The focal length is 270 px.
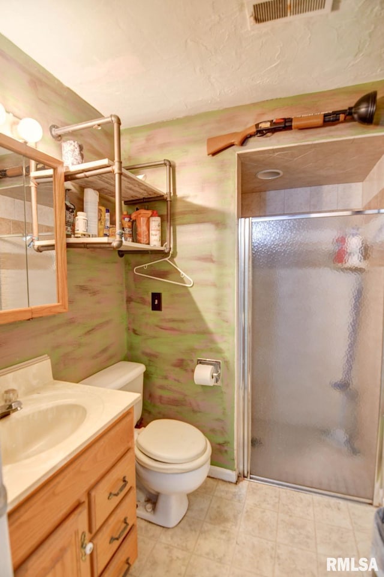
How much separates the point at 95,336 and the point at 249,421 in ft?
3.67

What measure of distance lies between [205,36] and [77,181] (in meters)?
0.85

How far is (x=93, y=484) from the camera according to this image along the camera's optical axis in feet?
3.04

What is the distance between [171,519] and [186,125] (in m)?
2.24

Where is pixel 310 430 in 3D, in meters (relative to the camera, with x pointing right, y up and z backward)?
(0.73, -0.88, -1.70)

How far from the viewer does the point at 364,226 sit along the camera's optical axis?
1516mm

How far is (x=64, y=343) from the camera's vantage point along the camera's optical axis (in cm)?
141

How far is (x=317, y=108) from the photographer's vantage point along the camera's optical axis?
1479mm

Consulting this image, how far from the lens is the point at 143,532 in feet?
4.67

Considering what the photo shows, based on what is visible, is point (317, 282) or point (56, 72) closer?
point (56, 72)

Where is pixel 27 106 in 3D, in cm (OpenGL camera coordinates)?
(-72, 80, -120)

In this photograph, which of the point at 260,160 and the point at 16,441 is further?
the point at 260,160

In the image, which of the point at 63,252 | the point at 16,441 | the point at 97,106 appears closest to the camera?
the point at 16,441

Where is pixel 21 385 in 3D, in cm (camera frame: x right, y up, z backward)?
(-72, -41, -115)

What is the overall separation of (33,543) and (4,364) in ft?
2.11

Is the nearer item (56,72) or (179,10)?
(179,10)

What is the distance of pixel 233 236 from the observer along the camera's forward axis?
1.66 m

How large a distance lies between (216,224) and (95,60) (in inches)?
38.3

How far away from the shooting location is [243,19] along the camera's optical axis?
1049 millimetres

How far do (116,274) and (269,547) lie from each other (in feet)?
5.59

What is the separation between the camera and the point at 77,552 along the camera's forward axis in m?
0.85

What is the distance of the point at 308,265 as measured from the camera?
1640 millimetres

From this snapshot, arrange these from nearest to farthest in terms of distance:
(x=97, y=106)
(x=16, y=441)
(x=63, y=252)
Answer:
(x=16, y=441), (x=63, y=252), (x=97, y=106)
